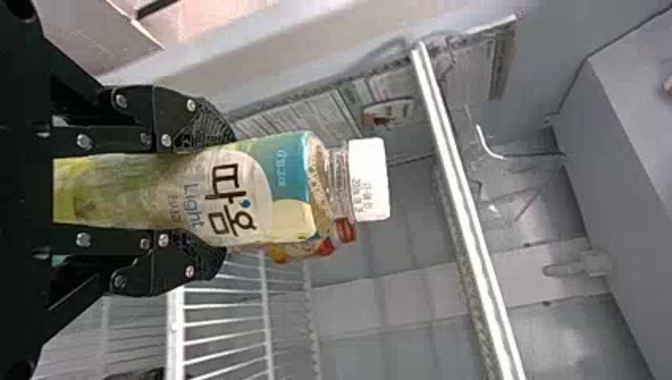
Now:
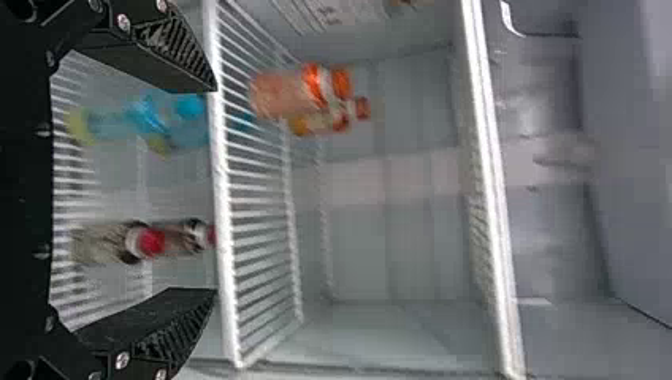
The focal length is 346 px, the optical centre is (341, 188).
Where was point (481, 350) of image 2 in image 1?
out of view
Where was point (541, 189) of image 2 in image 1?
[556, 303]
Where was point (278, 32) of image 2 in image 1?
hidden
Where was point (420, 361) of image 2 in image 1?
out of view
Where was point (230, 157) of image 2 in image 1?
[191, 306]
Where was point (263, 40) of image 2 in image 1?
hidden
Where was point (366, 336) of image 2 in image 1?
out of view
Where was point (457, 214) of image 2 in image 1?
[466, 340]
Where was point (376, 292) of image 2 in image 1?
out of view
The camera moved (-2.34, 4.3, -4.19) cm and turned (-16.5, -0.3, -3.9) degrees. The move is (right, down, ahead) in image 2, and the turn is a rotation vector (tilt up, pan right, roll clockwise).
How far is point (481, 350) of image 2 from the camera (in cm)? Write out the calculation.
Match in image 1: out of view, so can't triangulate
Depth ≈ 39.6 cm
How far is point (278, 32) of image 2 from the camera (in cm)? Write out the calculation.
Match in image 1: hidden, so can't triangulate
Depth ≈ 54.0 cm
